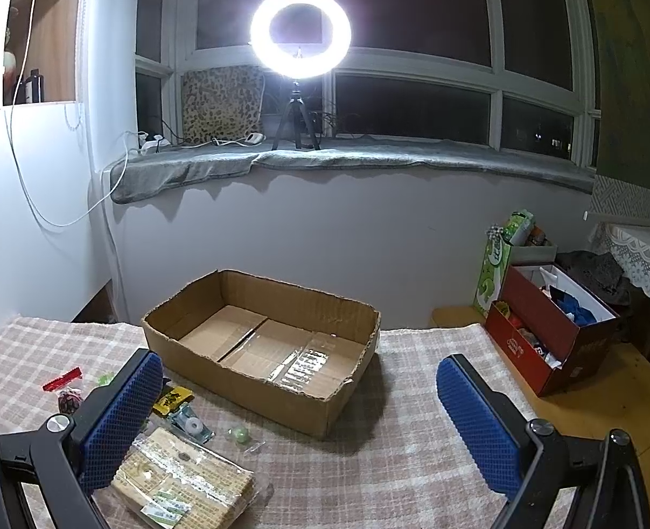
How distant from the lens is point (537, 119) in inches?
57.68

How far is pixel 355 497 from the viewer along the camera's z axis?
23.4cm

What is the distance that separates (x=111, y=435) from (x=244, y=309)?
0.433 meters

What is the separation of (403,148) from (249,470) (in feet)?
3.357

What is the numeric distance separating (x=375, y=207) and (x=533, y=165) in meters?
0.670

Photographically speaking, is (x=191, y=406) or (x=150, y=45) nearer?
(x=191, y=406)

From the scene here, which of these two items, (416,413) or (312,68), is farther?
(312,68)

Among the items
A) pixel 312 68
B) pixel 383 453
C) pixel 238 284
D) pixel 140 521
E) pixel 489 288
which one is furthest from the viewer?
pixel 489 288

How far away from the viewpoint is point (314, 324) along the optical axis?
448 millimetres

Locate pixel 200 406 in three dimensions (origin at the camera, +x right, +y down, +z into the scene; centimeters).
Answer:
(-13.5, 15.8, 32.4)

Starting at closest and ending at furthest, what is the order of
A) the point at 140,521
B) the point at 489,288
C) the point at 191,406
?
1. the point at 140,521
2. the point at 191,406
3. the point at 489,288

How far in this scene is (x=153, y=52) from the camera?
1.111 metres

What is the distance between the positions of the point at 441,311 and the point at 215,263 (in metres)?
0.673

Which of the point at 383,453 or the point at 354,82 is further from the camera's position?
the point at 354,82

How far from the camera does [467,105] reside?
143.3cm

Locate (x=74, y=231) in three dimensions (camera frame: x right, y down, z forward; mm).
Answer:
(-617, -81, 649)

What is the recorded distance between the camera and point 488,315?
0.847 m

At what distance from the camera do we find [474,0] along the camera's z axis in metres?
1.194

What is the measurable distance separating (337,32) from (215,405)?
889mm

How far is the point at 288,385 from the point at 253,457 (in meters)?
0.099

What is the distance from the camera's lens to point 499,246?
832 mm

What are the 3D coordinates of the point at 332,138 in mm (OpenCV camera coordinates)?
(36, -498, 1260)

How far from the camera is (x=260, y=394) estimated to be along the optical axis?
0.295 metres
